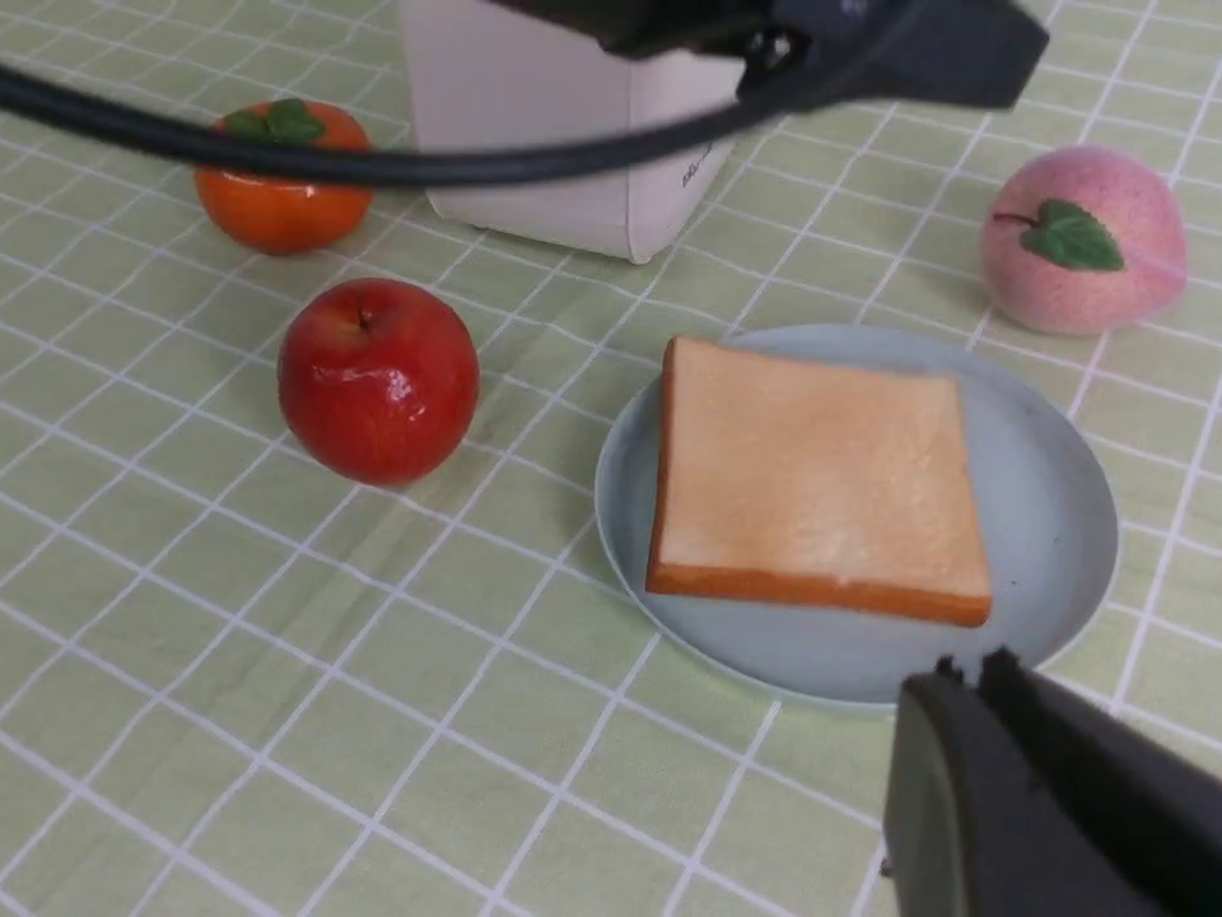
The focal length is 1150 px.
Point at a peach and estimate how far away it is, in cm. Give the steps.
Position in the image: (1085, 250)
Edge pixels: (1054, 150), (1107, 329)
Span in the image = sqrt((1107 - 1054)^2 + (329 - 150)^2) = 187 px
Physical span ≈ 7.7 cm
Distance from the camera = focal length * physical span / span in the image = 1150 * 7.7 / 187 = 47.4 cm
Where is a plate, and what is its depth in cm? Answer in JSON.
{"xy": [830, 653], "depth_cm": 40.3}
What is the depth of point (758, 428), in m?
0.43
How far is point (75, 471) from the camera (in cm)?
50.7
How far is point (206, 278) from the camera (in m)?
0.59
